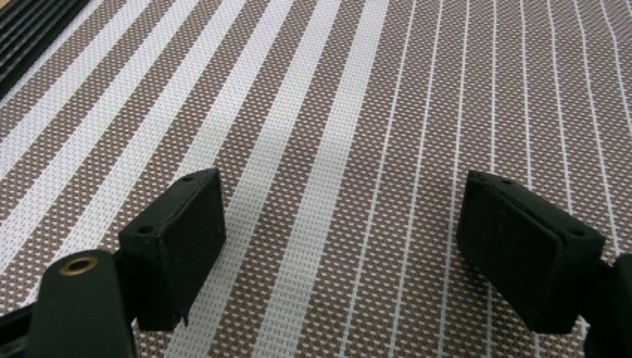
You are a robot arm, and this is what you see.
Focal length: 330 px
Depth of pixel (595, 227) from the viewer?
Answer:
95 mm
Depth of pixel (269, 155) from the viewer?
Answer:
117 mm
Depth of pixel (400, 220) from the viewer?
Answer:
104 mm
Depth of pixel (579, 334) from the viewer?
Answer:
81 mm
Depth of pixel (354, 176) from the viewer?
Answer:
114 mm
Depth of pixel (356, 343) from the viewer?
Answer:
90 mm
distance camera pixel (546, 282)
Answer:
63 mm
